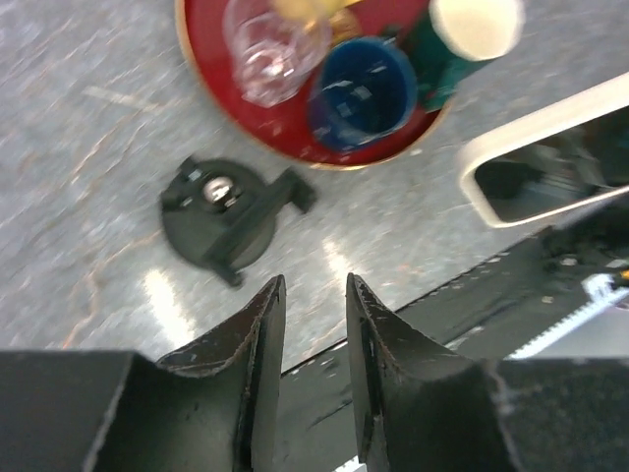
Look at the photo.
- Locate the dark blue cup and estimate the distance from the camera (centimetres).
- 362,88, 40.3 centimetres
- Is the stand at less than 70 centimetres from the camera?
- Yes
